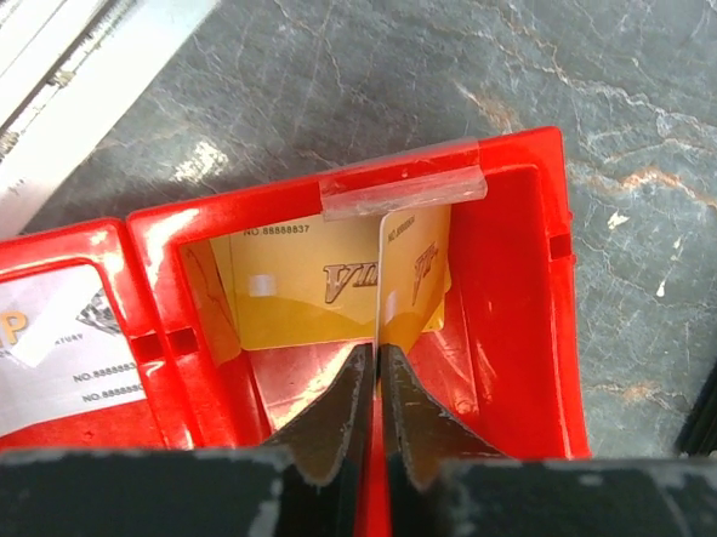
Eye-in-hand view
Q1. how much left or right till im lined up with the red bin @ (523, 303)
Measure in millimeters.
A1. 49 mm to the right, roughly.

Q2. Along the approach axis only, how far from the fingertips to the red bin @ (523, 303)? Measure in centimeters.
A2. About 3.0 cm.

